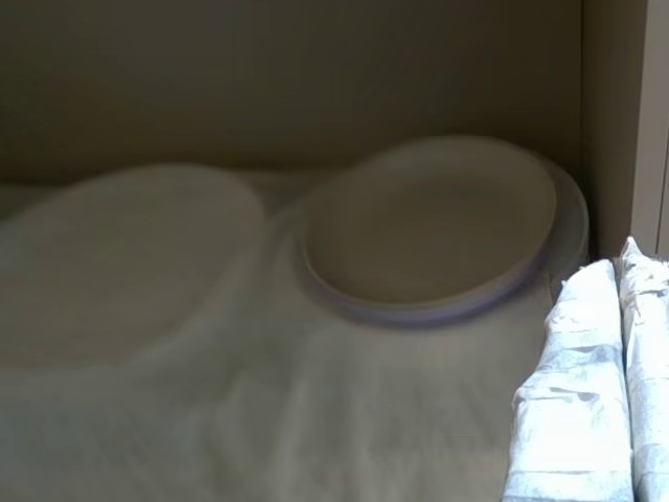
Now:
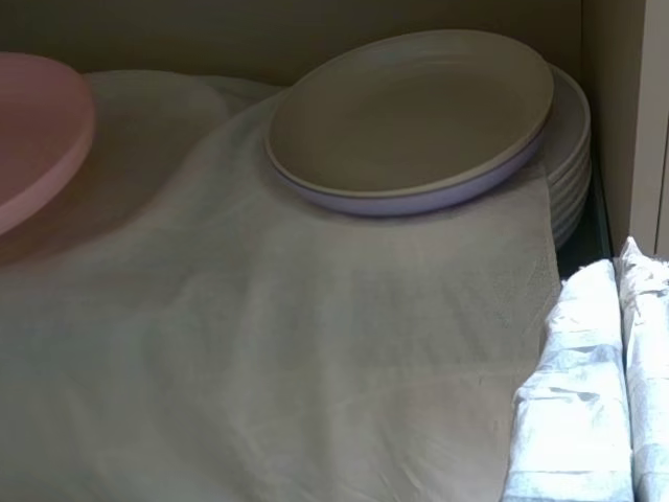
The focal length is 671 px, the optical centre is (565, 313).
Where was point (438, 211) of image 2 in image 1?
[456, 319]
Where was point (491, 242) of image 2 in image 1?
[502, 346]
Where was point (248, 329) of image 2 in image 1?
[291, 420]
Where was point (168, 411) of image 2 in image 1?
[220, 488]
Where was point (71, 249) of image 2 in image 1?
[137, 349]
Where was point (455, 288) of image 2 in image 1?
[470, 385]
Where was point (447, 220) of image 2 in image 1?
[464, 327]
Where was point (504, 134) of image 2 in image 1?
[513, 242]
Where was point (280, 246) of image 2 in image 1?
[319, 348]
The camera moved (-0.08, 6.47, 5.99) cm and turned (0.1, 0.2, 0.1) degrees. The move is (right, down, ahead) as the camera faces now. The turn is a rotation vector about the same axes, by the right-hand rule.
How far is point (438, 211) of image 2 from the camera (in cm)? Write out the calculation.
In image 1: (456, 319)
Lens distortion: small
Corrected for the turn = (456, 319) rotated by (-0.1, -0.2, -0.1) degrees = (454, 320)
Parallax in y = 320 - 211 = 109 px
Pixels from centre = 320 - 313 = 7 px
Depth = (focal length × move down - pixels from centre × move ahead) / parallax = (671 × 6.47 - 7 × 5.99) / 109 = (4341.37 - 41.93) / 109 = 4299.44 / 109 = 39.4 cm
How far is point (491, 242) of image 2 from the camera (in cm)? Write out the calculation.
In image 1: (502, 346)
Lens distortion: small
Corrected for the turn = (502, 346) rotated by (-0.1, -0.2, -0.1) degrees = (500, 347)
Parallax in y = 347 - 242 = 105 px
Pixels from centre = 347 - 313 = 34 px
Depth = (focal length × move down - pixels from centre × move ahead) / parallax = (671 × 6.47 - 34 × 5.99) / 105 = (4341.37 - 203.66) / 105 = 4137.71 / 105 = 39.4 cm
